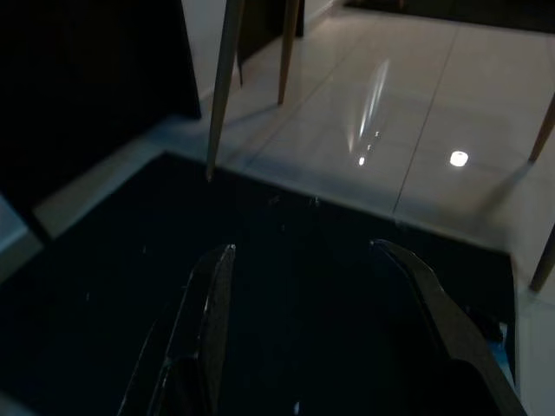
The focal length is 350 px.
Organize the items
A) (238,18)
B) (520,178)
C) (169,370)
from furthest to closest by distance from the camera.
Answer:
(520,178) → (238,18) → (169,370)

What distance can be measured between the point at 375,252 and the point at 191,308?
0.060 m

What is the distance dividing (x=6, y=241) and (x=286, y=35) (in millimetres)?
1119

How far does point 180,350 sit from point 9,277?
3.682 feet

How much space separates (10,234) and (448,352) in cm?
113.2

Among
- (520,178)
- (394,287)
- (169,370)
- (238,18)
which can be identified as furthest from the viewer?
(520,178)

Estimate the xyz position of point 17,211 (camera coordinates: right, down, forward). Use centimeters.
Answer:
(-68.2, 1.9, 90.0)

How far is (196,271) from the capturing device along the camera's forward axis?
3.74 inches

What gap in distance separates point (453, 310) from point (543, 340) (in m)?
0.998

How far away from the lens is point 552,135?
1389 millimetres

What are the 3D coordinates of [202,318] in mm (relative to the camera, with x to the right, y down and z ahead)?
(-17, 25, 75)

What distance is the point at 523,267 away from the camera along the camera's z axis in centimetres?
95.6

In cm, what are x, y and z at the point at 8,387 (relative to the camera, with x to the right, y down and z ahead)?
(-58.1, 39.5, 74.4)

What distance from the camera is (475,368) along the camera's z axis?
0.063m

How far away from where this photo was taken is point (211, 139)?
111.7 cm

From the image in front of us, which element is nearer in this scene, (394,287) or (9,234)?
(394,287)

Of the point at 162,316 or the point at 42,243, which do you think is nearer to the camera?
the point at 162,316

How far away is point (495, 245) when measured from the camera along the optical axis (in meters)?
1.005

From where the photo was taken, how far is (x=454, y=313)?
7.4cm

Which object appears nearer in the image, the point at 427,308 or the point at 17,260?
the point at 427,308

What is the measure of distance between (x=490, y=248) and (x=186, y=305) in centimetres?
111.9

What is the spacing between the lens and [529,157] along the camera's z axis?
129.1 cm

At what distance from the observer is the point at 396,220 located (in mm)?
1078
